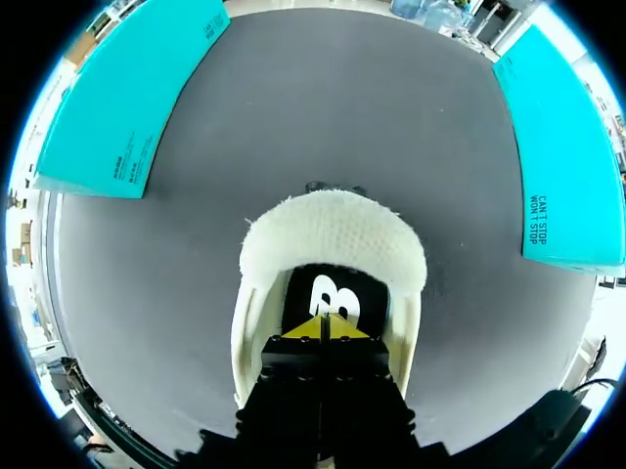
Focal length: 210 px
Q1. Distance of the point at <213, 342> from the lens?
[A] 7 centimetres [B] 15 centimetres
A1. B

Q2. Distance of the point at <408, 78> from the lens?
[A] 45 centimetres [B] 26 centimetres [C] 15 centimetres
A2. C

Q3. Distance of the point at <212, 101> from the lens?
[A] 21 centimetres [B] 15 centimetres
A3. B

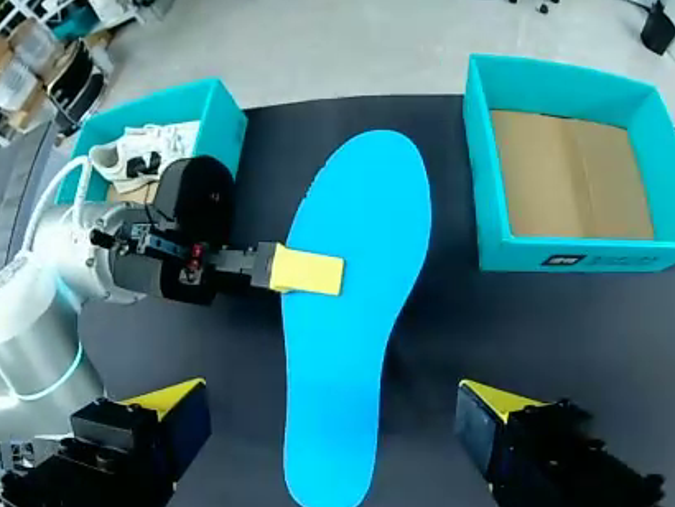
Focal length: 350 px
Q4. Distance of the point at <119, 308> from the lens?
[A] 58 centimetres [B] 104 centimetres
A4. A

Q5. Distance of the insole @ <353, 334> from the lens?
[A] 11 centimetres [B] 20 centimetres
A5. B

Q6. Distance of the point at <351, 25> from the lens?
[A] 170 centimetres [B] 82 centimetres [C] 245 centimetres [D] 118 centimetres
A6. A

